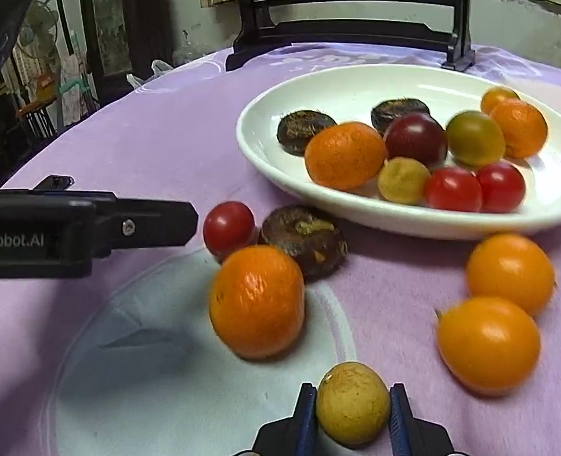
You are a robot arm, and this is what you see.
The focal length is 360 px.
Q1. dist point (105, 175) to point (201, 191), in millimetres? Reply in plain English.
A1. The vector from point (105, 175) to point (201, 191) has a length of 139 mm.

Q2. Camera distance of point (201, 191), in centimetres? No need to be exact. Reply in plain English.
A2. Point (201, 191) has a depth from the camera of 25 cm.

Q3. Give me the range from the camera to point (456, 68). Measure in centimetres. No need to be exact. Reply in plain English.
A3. The z-distance from the camera to point (456, 68) is 37 cm.

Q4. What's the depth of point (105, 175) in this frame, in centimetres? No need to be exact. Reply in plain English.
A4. From where the picture was taken, point (105, 175) is about 32 cm away.

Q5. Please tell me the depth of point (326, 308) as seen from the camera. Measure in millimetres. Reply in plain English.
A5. The distance between the lens and point (326, 308) is 153 mm.

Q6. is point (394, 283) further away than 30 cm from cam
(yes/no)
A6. no

